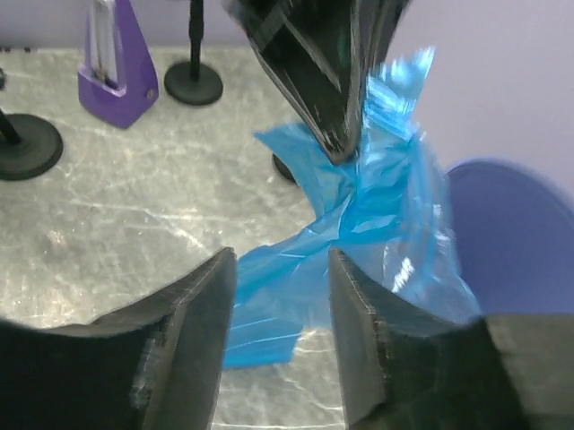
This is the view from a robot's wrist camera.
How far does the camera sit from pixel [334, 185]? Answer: Its depth is about 190 mm.
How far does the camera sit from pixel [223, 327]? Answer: Its depth is about 127 mm.
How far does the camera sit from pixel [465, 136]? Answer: Its depth is about 614 mm.
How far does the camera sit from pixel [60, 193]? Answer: Its depth is about 522 mm.
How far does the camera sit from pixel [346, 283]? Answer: Its depth is about 105 mm.
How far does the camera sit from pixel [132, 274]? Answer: Its depth is about 500 mm.
